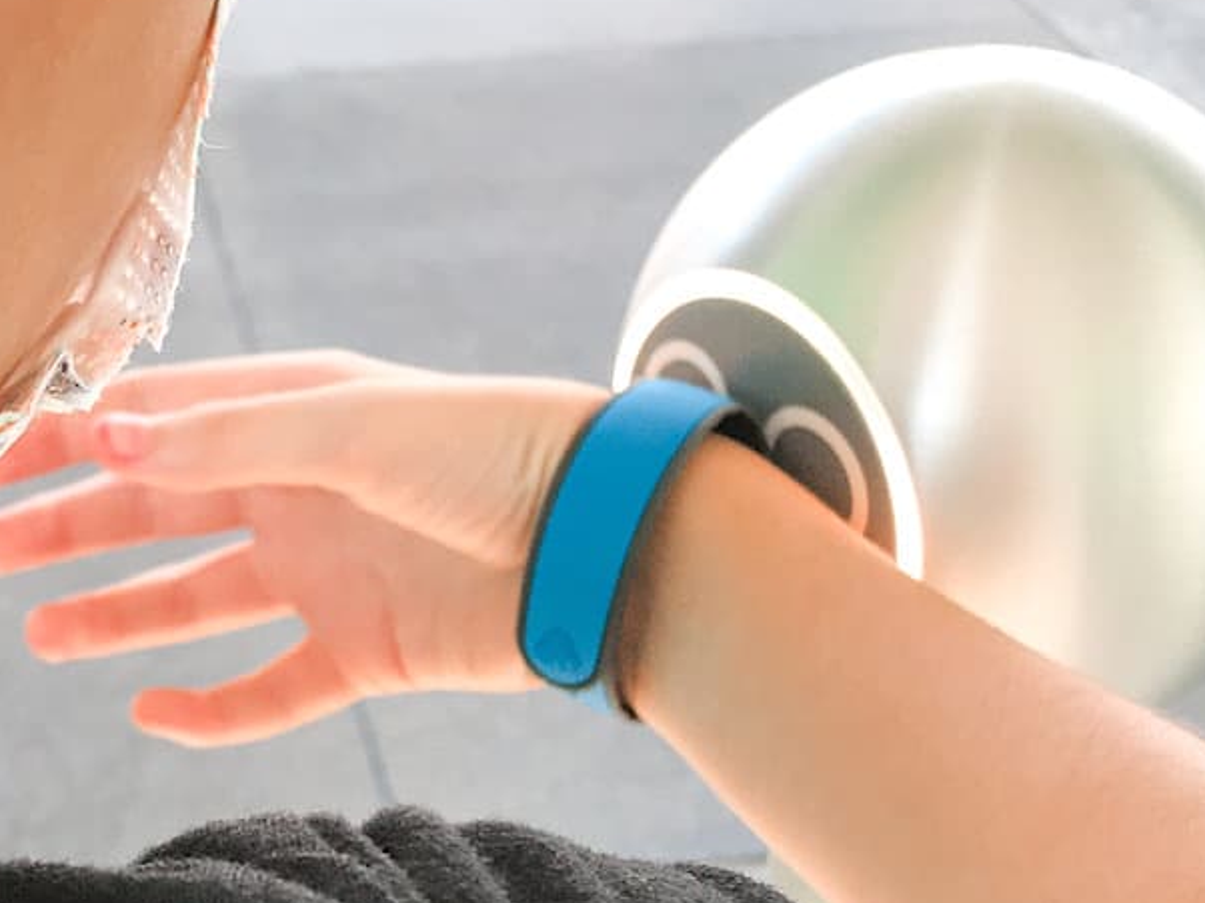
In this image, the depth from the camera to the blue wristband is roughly 20.3 in.
